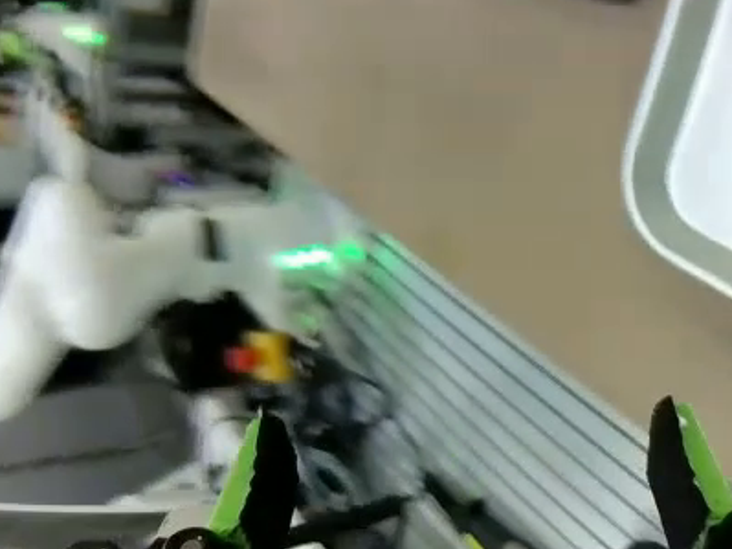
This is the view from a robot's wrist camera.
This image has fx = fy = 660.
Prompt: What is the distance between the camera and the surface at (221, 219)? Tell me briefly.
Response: Close to 33.4 inches.

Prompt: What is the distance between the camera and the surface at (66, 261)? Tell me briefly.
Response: Close to 28.2 inches.

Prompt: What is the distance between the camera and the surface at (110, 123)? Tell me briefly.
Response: Close to 84.4 inches.

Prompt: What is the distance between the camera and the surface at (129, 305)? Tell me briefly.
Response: Close to 30.2 inches.

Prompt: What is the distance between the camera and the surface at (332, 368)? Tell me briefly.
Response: Close to 35.9 inches.

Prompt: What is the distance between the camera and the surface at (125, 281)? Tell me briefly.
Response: Close to 29.9 inches.

